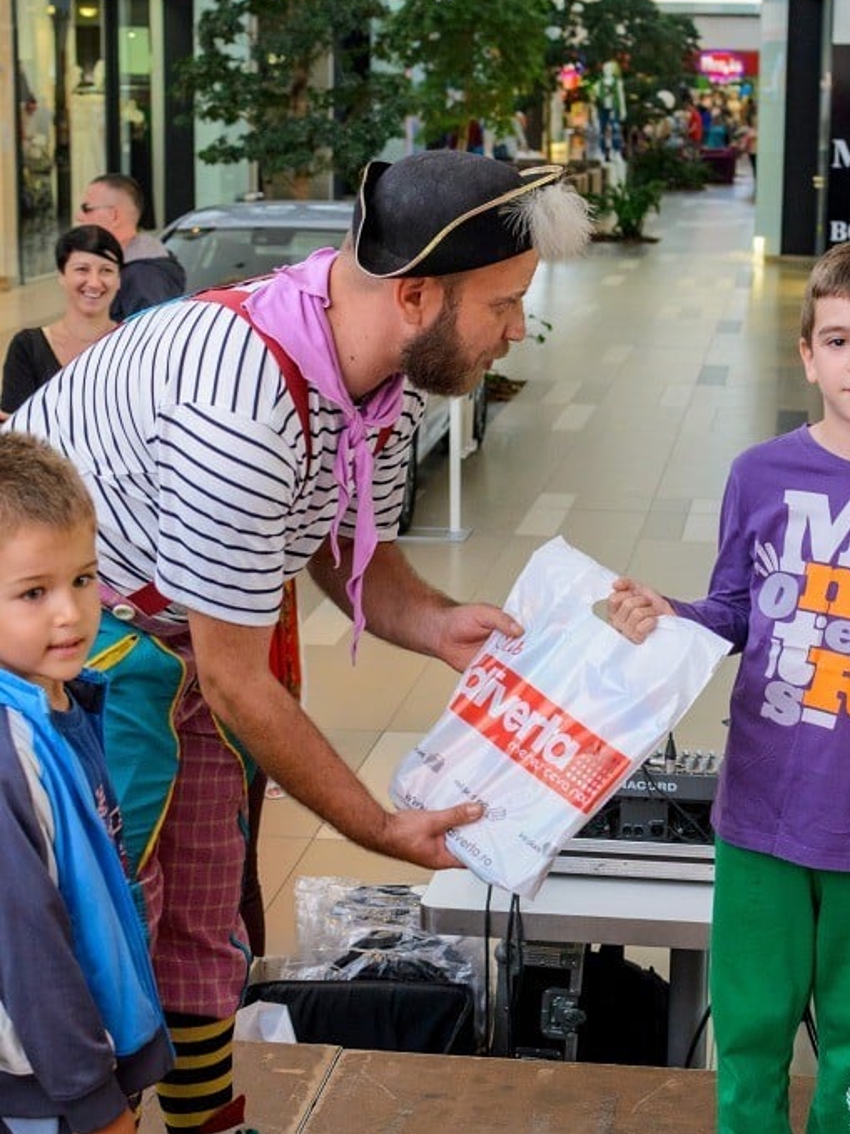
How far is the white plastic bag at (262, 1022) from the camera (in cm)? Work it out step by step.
Edge pixels: (234, 1031), (294, 1031)
True size ≈ 12.0 cm
Size in pixels = 294 − 234 = 60 px
Focal length ≈ 1900 px
Depth = focal length × true size / size in pixels = 1900 × 12.0 / 60 = 380.0 cm
